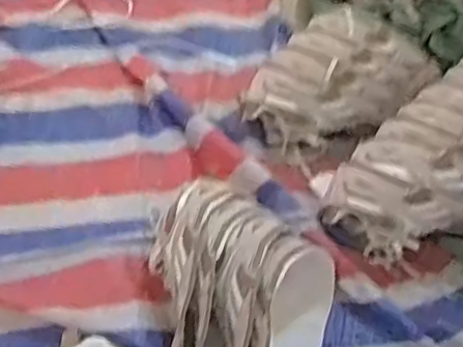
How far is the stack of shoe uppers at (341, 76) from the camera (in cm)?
110.2
